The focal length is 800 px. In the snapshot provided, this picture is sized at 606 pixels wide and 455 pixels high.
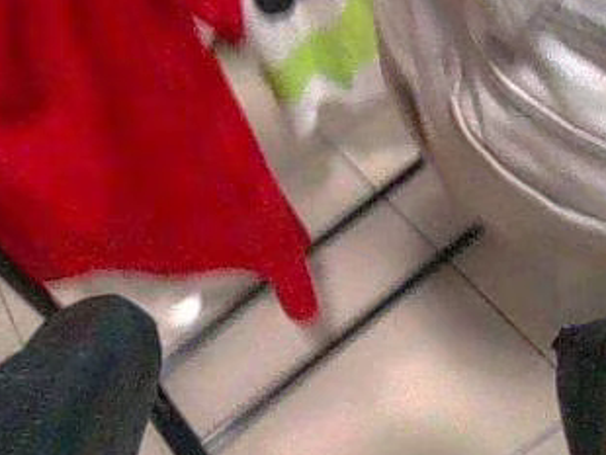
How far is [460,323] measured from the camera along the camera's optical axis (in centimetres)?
94.9

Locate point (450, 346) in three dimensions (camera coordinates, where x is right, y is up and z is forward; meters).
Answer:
(0.173, -0.143, 0.934)

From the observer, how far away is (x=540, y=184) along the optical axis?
0.405 m

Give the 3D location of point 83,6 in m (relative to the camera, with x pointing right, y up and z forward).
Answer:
(-0.154, 0.153, 0.560)

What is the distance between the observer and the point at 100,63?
604 millimetres

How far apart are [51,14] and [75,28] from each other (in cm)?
1.8

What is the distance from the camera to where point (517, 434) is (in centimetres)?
86.1

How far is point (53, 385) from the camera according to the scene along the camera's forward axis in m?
0.072

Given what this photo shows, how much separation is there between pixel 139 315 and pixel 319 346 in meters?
0.904

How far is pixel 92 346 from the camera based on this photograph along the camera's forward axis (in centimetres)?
7.9

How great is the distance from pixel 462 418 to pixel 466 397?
26mm

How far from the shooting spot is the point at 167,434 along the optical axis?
0.953 m

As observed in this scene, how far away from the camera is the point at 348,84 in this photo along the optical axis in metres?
0.908

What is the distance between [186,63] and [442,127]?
0.236m

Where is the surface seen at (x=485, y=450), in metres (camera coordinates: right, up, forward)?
(0.199, -0.246, 0.860)

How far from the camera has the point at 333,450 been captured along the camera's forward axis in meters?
0.904
